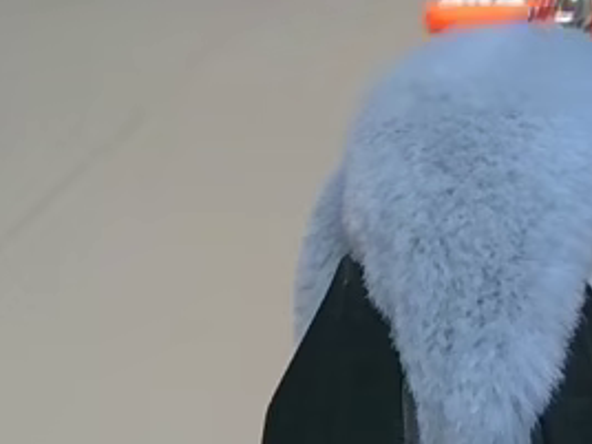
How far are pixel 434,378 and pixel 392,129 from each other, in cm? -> 3.7 cm
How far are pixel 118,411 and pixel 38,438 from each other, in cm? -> 3.5 cm
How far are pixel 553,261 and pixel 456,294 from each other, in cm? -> 1.2 cm
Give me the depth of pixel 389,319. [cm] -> 9.7 cm
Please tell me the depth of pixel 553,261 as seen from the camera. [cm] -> 9.6 cm
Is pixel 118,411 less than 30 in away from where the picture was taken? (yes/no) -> Yes
